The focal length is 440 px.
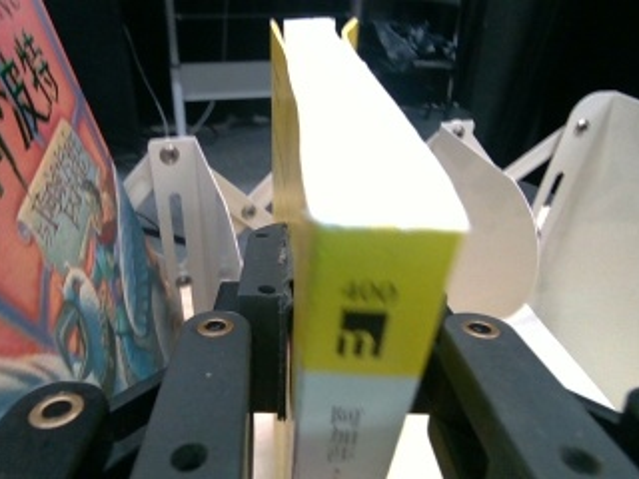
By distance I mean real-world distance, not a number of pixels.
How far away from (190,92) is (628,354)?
1.780 m

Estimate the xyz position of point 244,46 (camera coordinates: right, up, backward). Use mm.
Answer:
(-314, 801, -1777)

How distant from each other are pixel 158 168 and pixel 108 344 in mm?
109

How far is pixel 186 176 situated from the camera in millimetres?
222

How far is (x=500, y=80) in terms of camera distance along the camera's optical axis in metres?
1.428

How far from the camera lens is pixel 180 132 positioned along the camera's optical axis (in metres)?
1.763

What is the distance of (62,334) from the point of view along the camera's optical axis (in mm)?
105

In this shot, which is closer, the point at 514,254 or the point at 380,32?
the point at 514,254

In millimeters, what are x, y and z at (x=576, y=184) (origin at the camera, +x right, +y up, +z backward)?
(175, 38, -311)

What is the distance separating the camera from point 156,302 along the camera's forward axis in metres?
0.216

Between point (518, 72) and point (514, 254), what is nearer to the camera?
point (514, 254)

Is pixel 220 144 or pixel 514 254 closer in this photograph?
pixel 514 254

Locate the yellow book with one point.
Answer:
(362, 300)

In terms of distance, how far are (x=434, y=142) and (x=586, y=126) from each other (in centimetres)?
10.2

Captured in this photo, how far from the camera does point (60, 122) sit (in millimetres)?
145

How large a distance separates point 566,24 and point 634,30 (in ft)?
0.664

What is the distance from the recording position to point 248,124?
2218mm

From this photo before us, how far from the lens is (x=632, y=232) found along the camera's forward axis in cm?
27.5
